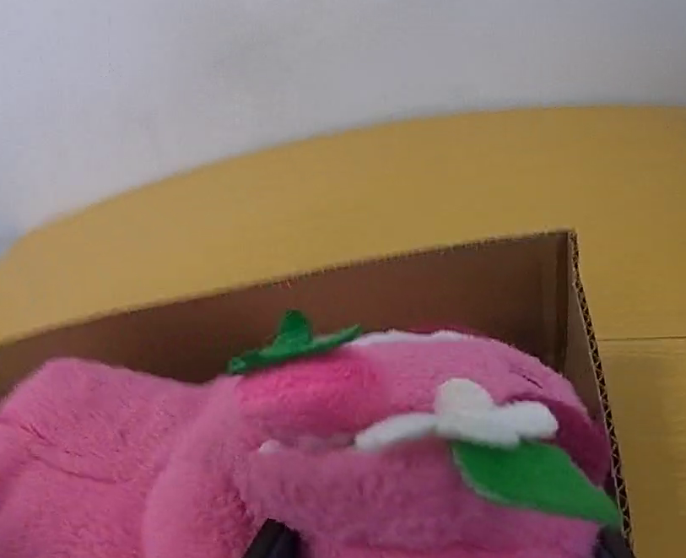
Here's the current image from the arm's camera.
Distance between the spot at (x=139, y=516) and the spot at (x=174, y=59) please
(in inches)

24.4

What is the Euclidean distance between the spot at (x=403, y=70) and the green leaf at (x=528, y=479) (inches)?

22.2

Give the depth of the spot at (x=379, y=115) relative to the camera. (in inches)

24.3

